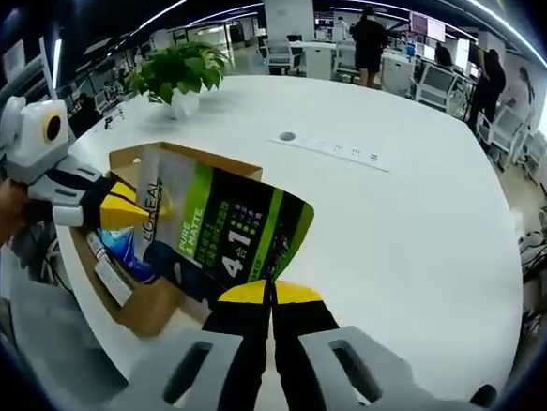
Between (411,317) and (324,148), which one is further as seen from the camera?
(324,148)

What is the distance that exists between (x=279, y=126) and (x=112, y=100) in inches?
236.83

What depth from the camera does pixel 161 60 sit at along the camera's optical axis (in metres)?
0.421

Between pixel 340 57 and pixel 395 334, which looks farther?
pixel 340 57

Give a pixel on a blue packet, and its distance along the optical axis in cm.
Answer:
(124,245), 25.2 cm

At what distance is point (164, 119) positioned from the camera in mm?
665

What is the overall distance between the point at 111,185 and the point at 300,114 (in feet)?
1.762

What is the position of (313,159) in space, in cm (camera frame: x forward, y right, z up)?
(40.1, 8.5, 9.5)

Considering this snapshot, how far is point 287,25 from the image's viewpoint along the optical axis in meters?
3.527

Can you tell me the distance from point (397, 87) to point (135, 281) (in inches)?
122.15

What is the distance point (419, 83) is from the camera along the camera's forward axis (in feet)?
4.696

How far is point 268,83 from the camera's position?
794mm

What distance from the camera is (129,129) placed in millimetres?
682

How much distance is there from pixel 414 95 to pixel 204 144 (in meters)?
2.444

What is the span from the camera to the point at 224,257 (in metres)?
0.139

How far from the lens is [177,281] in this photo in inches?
6.15

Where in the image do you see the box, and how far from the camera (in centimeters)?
[152, 306], 18.0 centimeters

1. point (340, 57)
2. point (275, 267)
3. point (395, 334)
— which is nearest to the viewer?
point (275, 267)

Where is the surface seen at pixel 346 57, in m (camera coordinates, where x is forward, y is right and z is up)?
(2.156, 1.095, 2.147)
